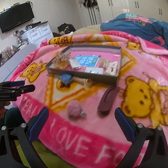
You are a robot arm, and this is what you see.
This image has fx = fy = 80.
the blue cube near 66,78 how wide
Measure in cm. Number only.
3.7
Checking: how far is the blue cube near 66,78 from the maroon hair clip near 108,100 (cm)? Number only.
14.9
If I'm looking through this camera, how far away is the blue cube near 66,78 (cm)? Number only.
26.1
